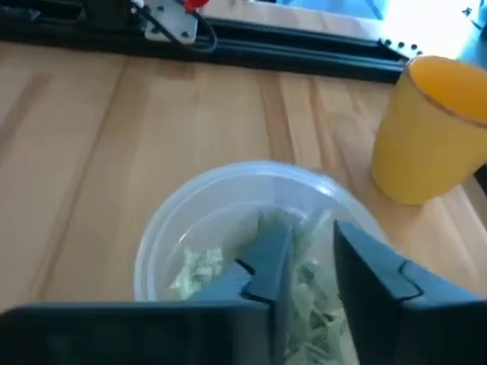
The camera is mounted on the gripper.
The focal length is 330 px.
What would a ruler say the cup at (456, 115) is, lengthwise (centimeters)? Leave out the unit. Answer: 12.1
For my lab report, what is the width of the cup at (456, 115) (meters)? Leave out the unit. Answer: 0.080
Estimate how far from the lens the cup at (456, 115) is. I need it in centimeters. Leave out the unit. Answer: 20.2
